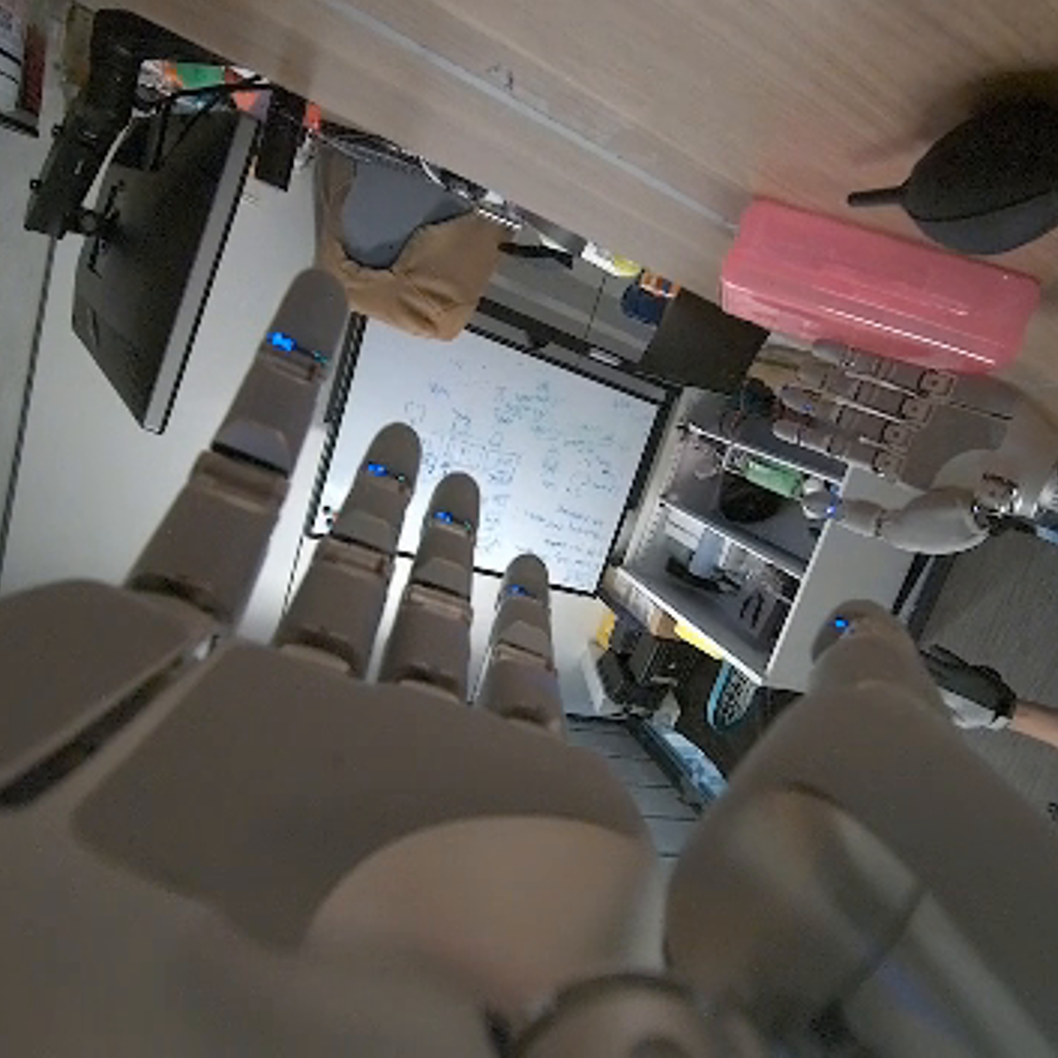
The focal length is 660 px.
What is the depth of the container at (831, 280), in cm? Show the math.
Actual size: about 19.7 cm
Opposite edges: (729, 254), (1024, 337)
Apparent size = sqrt((1024 - 729)^2 + (337 - 254)^2) = 306 px
Distance from the camera = focal length * actual size / apparent size = 660 * 19.7 / 306 = 42.5 cm
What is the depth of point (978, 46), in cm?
25.3
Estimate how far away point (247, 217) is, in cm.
221.7
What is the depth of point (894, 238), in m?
0.443
